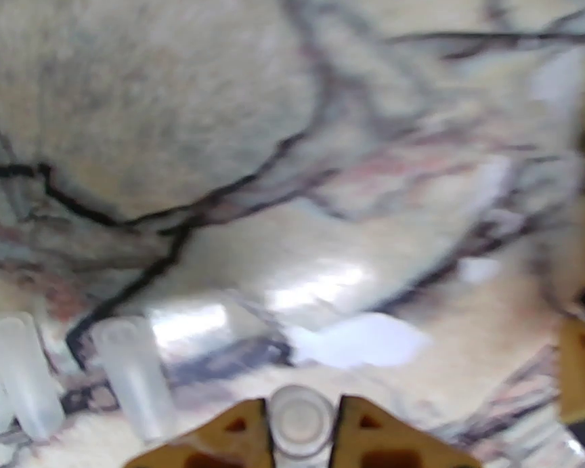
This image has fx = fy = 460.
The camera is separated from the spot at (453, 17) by 11.1 cm.
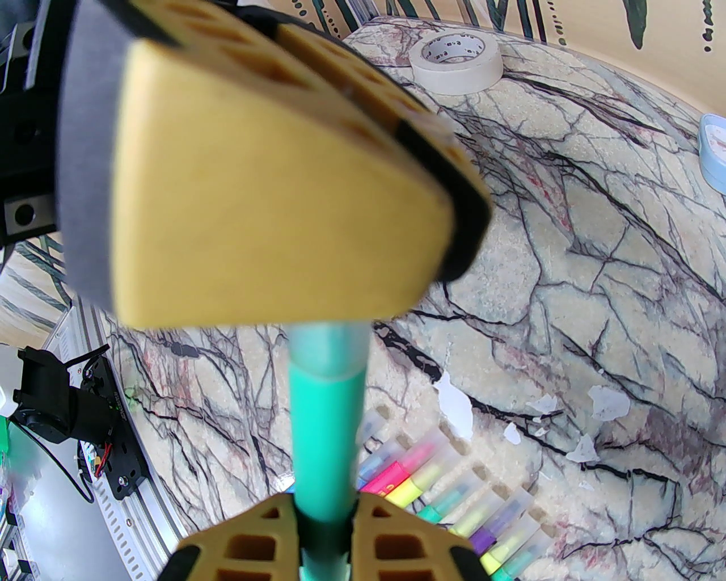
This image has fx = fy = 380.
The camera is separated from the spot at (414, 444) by 24.3 cm.
